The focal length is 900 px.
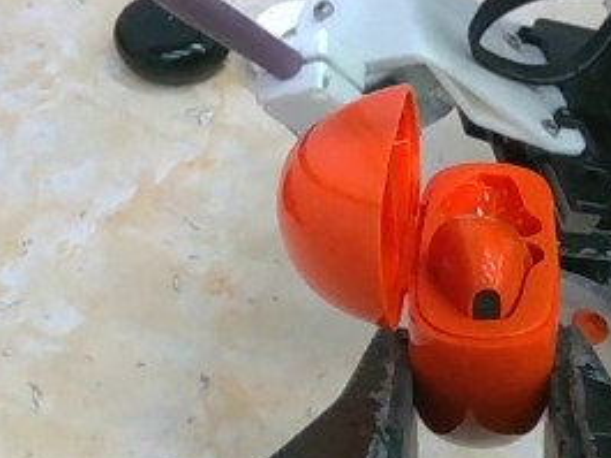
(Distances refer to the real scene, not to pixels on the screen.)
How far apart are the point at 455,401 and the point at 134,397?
0.22m

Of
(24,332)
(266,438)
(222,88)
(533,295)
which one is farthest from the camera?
(222,88)

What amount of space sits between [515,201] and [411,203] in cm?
1.8

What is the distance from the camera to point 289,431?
1.015 ft

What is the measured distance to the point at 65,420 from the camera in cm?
31.4

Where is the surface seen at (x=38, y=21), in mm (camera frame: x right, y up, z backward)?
(-118, 93, -435)

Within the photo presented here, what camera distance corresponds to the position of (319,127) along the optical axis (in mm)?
127

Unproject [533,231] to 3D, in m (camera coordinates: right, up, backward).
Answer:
(0.033, 0.000, -0.128)

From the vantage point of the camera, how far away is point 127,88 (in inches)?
16.09

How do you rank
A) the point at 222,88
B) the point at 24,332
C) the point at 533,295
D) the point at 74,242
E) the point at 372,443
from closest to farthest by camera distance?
the point at 372,443
the point at 533,295
the point at 24,332
the point at 74,242
the point at 222,88

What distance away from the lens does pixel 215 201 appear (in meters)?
0.37

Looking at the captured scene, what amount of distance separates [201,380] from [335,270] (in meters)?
0.22

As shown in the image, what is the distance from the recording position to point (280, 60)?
210mm

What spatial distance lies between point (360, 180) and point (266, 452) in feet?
0.69

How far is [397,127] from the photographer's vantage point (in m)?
0.12

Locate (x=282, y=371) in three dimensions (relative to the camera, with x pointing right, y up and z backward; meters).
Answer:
(-0.007, -0.050, -0.323)

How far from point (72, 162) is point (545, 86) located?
0.706 ft

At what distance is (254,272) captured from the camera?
35.0 cm

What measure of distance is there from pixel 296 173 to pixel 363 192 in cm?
1.2

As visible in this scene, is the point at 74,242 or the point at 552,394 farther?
the point at 74,242

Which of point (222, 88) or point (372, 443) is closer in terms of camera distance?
point (372, 443)

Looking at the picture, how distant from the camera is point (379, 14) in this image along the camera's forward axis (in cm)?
22.0
